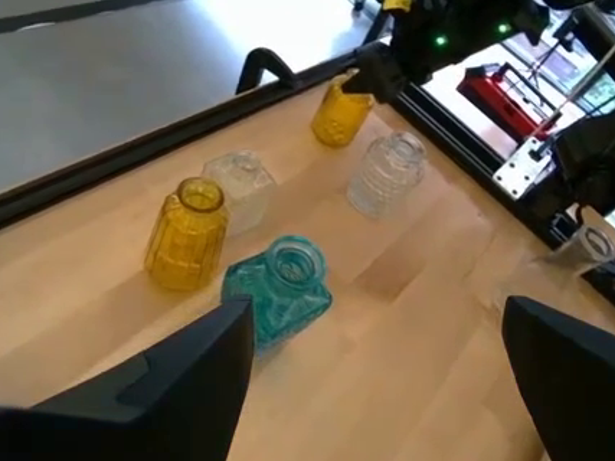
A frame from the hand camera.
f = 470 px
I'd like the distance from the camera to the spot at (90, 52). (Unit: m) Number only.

1.864

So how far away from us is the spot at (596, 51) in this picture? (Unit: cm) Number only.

97.8

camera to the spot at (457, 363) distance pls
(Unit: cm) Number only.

50.2

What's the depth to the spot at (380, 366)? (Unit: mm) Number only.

467

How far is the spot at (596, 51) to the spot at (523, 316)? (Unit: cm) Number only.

113.9

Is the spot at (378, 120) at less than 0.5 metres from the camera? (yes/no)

no

